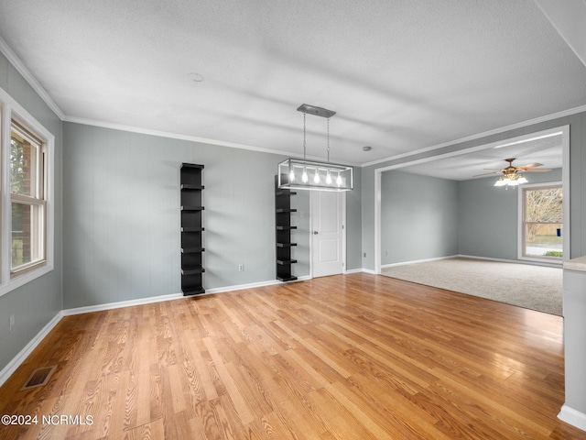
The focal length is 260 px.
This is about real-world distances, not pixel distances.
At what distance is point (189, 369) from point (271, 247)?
2.97 metres

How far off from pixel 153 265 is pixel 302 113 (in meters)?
3.11

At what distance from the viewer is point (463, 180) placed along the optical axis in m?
8.54

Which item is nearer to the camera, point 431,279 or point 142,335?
point 142,335

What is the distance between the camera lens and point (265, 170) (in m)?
4.92

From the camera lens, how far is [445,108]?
316 centimetres

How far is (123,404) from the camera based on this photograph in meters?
1.73

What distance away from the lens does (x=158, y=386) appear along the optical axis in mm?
1924

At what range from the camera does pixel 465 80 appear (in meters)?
2.53

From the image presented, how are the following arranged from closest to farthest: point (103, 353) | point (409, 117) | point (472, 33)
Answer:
point (472, 33) < point (103, 353) < point (409, 117)

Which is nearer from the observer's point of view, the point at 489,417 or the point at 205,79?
the point at 489,417

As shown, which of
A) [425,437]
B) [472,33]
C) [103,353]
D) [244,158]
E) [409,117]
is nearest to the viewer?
[425,437]

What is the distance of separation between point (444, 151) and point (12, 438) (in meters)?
5.90

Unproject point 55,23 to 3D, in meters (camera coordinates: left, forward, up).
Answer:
(1.65, 1.80, 1.37)

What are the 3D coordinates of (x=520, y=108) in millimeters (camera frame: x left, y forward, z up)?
(-2801, 3182, 1370)

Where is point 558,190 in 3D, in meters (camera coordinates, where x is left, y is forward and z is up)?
(-6.92, 6.74, 0.78)

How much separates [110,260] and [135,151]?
1.62 metres

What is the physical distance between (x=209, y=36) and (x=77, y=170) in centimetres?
285

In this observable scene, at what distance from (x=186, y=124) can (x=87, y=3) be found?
2087 millimetres

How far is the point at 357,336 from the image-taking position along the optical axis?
107 inches

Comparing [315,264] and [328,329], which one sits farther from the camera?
[315,264]

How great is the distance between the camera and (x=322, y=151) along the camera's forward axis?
517 centimetres

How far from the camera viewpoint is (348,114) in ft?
10.9
